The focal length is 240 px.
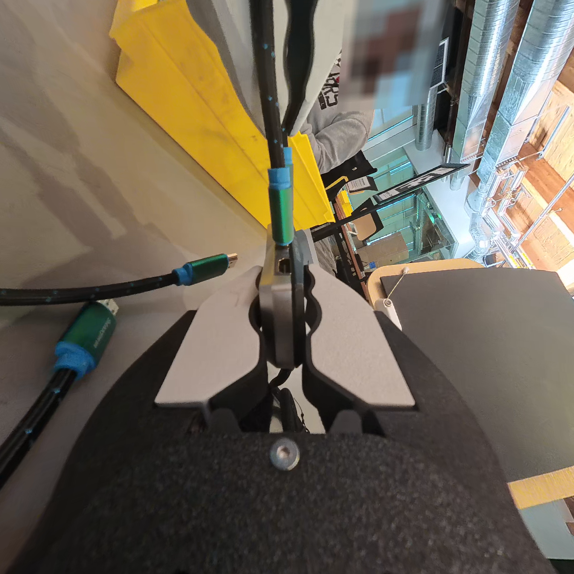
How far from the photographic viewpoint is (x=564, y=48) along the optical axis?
221.9cm

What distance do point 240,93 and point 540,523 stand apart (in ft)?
25.207

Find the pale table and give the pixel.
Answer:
(62, 186)

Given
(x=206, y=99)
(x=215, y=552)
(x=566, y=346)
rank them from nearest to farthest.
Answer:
(x=215, y=552), (x=206, y=99), (x=566, y=346)

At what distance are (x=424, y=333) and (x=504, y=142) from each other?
426.3 centimetres

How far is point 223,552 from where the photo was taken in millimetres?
38

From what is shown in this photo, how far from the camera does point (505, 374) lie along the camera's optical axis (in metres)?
0.350

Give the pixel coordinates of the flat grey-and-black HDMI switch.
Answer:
(279,313)

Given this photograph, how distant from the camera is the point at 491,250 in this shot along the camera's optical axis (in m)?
4.751

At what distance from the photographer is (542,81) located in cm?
246.0

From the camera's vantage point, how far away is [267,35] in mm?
80

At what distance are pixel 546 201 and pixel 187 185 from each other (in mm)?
4908

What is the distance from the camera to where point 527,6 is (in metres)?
2.632

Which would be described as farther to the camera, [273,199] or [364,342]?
[273,199]

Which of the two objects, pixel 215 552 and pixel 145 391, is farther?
pixel 145 391

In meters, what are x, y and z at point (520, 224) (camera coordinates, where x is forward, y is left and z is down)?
(4.372, -4.247, -1.143)

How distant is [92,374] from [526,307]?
0.598 metres

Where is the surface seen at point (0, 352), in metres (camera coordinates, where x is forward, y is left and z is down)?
(0.090, 0.107, 0.024)

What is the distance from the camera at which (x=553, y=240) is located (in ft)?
12.550
